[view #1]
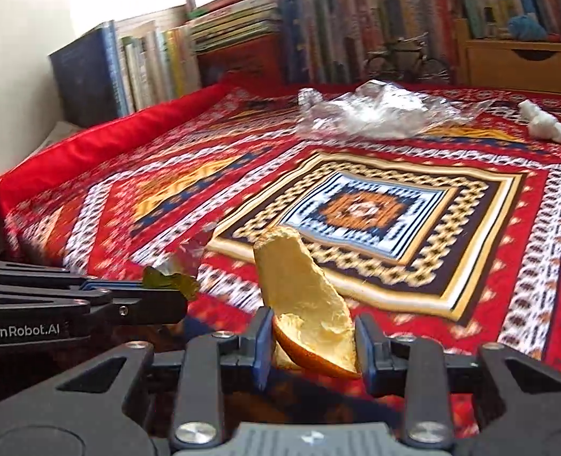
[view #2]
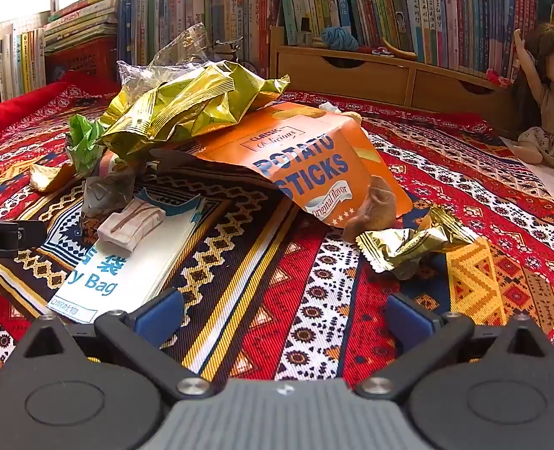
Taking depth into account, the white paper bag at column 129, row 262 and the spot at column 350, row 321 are 12.7 cm apart.
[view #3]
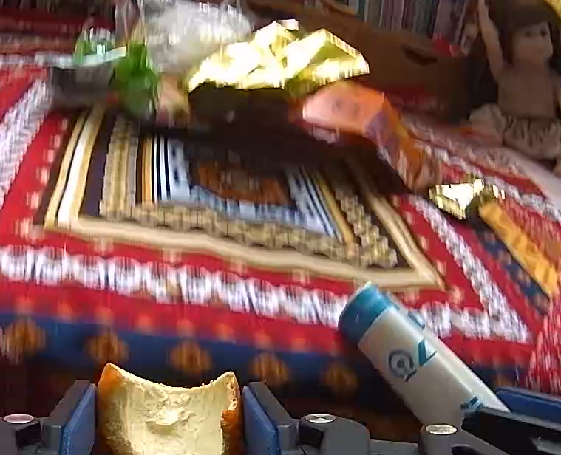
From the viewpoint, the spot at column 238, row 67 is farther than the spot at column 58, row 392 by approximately 16.5 cm.
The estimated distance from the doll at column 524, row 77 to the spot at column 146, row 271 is 68.8 cm.
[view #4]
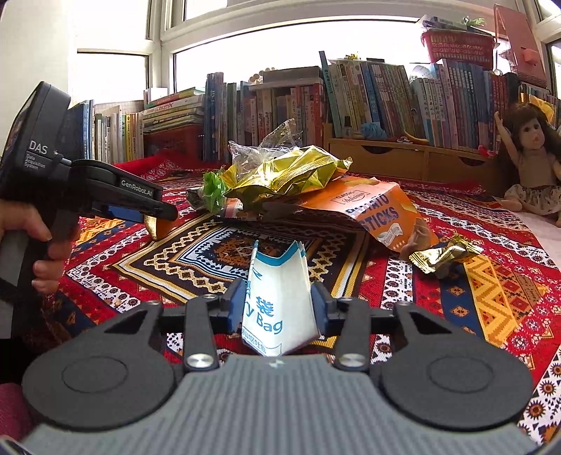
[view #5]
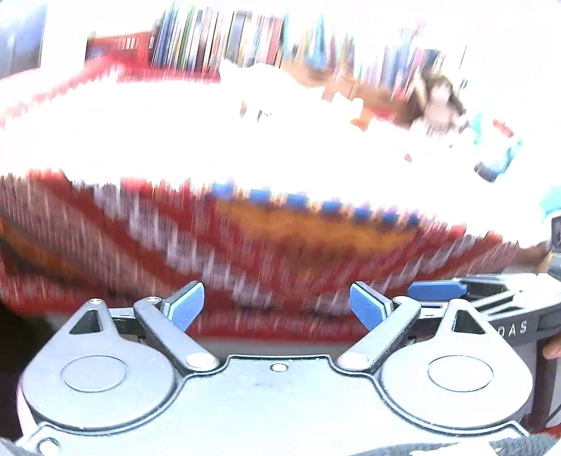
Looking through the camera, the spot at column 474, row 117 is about 54.7 cm away.
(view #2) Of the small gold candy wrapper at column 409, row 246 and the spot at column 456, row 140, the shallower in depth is the small gold candy wrapper at column 409, row 246.
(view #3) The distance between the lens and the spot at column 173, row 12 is 39.2 cm.
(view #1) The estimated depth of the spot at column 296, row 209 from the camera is 33.3 cm.
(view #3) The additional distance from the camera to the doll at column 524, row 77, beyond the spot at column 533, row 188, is 16.7 cm.
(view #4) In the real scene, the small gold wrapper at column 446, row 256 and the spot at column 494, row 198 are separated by 33.4 cm, point to point.
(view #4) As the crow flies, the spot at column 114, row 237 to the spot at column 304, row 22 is 83.8 cm.
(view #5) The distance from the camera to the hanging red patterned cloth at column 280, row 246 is 24.4 cm.
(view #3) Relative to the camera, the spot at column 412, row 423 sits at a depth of 23.4 cm.
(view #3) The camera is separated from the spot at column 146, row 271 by 24.1 cm.
